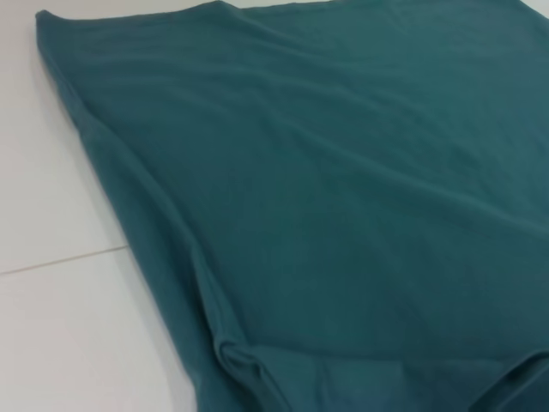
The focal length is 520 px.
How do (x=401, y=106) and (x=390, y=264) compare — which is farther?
(x=401, y=106)

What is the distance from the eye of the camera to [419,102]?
0.429 metres

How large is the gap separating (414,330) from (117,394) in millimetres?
141

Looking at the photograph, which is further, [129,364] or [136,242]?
[136,242]

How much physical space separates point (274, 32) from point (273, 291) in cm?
32.6

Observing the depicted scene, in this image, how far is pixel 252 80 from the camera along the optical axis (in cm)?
44.2

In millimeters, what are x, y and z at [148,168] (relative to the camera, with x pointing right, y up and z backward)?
(-79, 27, -345)

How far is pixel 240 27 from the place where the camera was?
520 mm

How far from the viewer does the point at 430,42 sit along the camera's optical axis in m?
0.519

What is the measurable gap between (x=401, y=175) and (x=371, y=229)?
0.062m

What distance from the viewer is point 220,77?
44.3 centimetres

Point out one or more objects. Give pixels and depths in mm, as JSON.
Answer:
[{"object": "shirt", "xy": [343, 172], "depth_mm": 352}]

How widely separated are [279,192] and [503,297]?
0.141 meters

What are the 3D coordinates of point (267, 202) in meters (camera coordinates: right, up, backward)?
(-0.001, 0.004, -0.324)

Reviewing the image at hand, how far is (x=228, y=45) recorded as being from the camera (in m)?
0.491

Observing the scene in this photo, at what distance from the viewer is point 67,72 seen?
1.421 feet

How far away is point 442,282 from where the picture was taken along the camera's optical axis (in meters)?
0.281

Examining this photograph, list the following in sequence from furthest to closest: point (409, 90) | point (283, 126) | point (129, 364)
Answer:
point (409, 90) → point (283, 126) → point (129, 364)
